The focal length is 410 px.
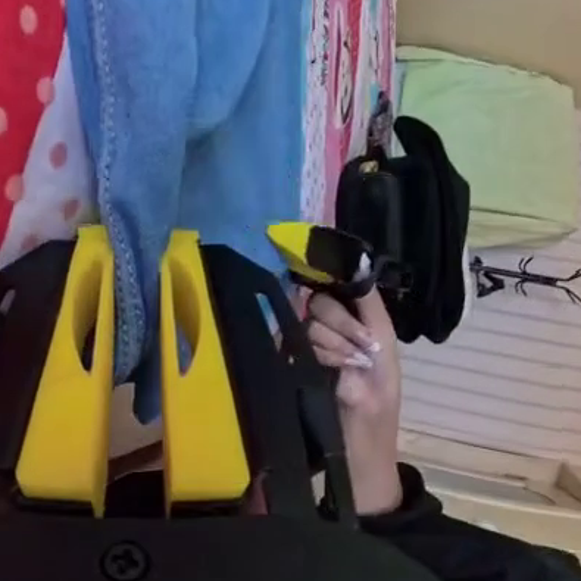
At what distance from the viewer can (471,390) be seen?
109.77 inches

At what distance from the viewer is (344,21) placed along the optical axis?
2.278ft

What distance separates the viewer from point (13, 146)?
0.381 feet

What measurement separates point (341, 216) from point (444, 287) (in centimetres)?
25.0

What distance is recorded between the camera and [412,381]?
114.29 inches

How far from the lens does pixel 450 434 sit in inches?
110.29

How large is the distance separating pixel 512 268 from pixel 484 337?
48.2cm

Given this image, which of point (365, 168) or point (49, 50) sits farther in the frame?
point (365, 168)

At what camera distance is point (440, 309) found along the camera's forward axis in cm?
83.0

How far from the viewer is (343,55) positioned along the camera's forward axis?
0.705m

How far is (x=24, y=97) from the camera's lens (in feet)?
0.371

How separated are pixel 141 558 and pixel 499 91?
10.113 feet

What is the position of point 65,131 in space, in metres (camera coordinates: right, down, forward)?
(-0.085, -0.062, 0.136)

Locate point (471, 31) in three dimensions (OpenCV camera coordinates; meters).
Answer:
(1.254, -1.508, 2.248)

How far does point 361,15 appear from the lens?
85.5cm

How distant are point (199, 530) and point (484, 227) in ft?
9.377

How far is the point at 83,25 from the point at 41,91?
0.104 feet

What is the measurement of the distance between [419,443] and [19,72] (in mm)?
3071

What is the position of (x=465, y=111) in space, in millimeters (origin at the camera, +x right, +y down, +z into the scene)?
(1187, -1070, 2477)
